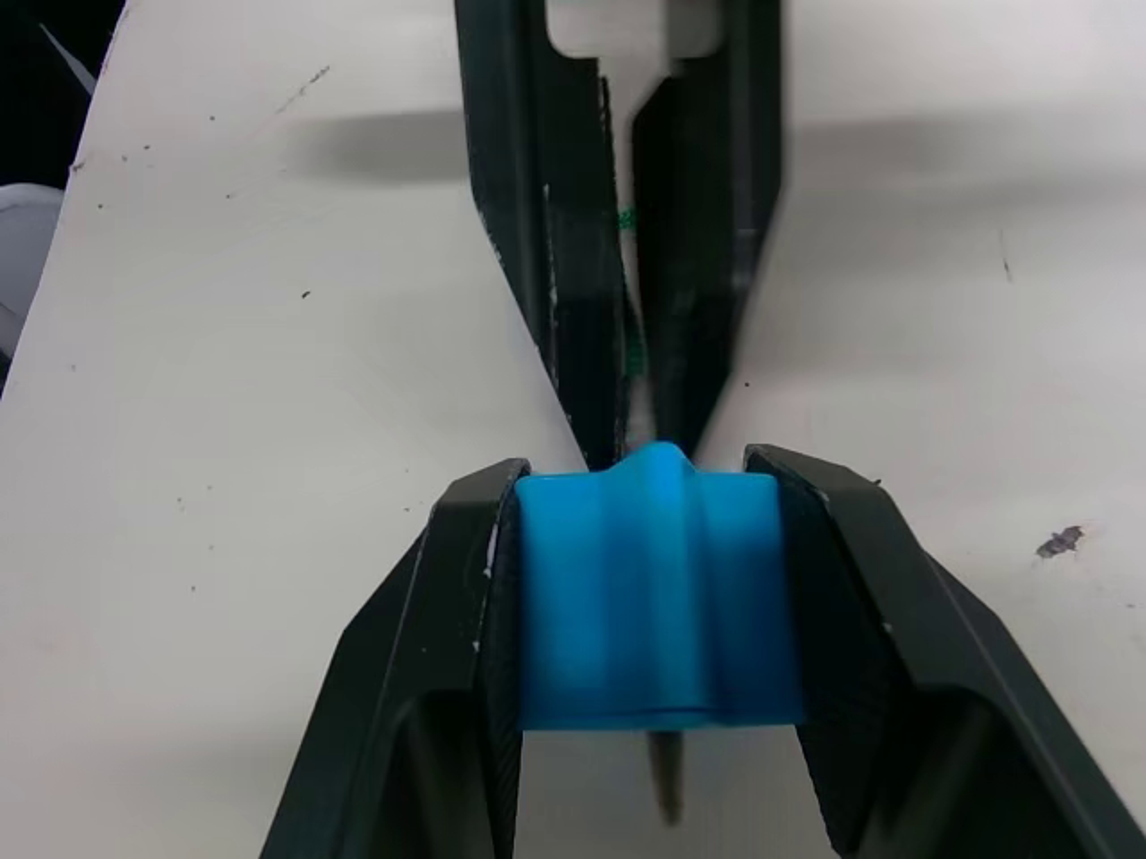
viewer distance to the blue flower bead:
7.3 centimetres
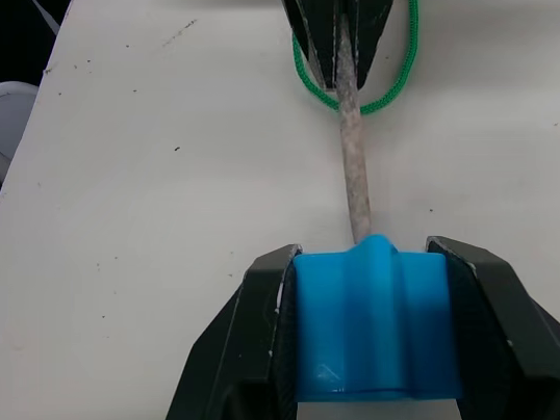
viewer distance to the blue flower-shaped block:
7.3 centimetres
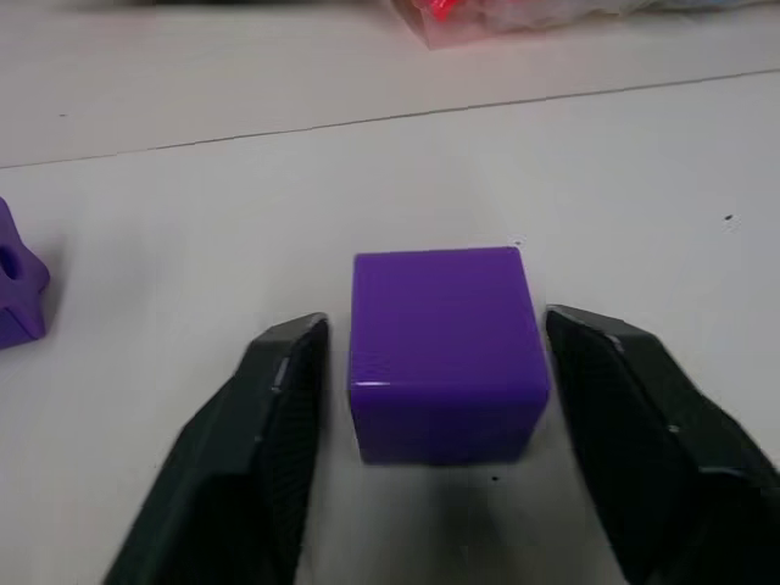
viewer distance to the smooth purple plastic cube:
7.7 centimetres
